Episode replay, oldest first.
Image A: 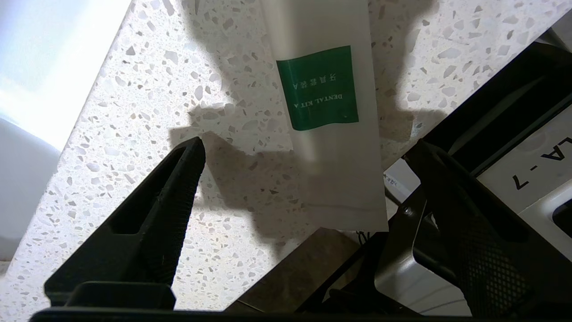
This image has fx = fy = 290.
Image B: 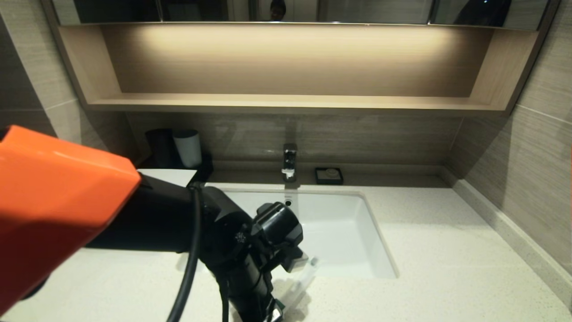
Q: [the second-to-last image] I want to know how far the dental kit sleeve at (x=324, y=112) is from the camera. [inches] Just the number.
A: 4.4
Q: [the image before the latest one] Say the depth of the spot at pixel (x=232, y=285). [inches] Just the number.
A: 7.3
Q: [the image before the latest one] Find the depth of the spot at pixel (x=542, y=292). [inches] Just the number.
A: 2.6
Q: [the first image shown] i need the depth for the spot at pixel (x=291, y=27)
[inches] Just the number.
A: 3.9
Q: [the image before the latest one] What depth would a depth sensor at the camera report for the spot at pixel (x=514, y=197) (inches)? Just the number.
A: 8.4
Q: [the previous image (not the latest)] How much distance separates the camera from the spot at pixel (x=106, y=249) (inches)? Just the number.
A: 3.0
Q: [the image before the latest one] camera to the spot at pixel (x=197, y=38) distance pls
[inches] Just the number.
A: 4.4
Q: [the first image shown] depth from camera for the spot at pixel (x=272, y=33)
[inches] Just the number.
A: 4.0
